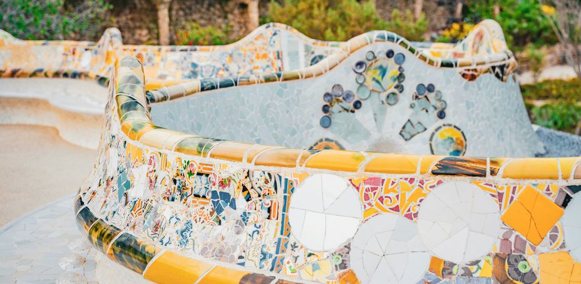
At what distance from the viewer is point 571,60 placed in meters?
12.5

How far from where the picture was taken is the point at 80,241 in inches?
118

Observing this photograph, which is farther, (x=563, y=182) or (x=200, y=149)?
(x=200, y=149)

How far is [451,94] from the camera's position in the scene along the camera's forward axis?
4.43 metres

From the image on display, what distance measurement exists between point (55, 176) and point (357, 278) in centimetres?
370

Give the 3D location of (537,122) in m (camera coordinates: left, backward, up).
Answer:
(-5.04, -12.16, 0.40)

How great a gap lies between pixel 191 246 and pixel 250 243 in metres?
0.19

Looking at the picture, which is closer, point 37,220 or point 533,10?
point 37,220

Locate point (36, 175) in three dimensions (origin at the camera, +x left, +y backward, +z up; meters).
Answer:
(2.00, -4.70, -0.26)

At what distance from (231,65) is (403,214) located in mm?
4714

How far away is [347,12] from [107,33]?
27.6 feet

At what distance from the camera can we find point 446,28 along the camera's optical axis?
1952 cm

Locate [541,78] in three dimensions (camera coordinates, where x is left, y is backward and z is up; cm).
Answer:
(-687, -1631, 174)

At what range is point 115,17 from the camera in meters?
14.1

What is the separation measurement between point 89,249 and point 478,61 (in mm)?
3090

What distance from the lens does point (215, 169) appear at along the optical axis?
1.76 metres

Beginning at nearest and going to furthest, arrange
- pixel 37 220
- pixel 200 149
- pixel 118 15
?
pixel 200 149
pixel 37 220
pixel 118 15

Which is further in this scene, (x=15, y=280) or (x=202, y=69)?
(x=202, y=69)

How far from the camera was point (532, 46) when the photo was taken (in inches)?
652

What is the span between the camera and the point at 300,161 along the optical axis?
1.65m

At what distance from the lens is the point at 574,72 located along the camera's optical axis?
16.0 metres

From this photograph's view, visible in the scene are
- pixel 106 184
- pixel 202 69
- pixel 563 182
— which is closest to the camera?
pixel 563 182

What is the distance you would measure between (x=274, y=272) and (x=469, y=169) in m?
0.60
